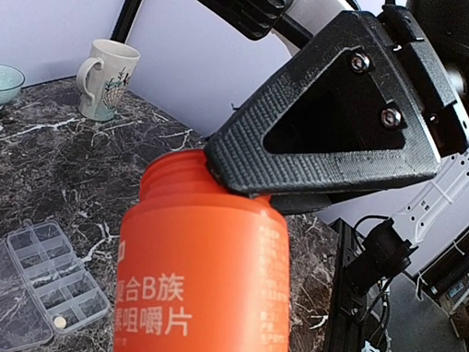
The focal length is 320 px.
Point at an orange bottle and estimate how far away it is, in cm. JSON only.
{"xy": [202, 310], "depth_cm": 6.8}
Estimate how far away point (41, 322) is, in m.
0.275
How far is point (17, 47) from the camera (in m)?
0.486
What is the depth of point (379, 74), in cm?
8.5
